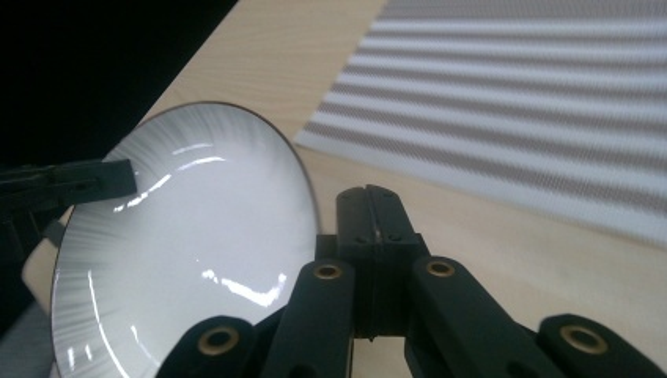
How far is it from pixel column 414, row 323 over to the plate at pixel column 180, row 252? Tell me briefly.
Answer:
~19.1cm
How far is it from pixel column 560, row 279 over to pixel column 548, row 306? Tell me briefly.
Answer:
~1.5cm
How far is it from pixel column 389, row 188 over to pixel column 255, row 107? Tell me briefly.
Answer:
~17.4cm
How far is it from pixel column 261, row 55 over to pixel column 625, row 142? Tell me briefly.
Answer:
~33.3cm
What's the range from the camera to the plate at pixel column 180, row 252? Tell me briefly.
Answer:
Maybe 22.4cm.
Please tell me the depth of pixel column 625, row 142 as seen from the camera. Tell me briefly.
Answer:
Pixel column 625, row 142 sits about 18.8cm away.
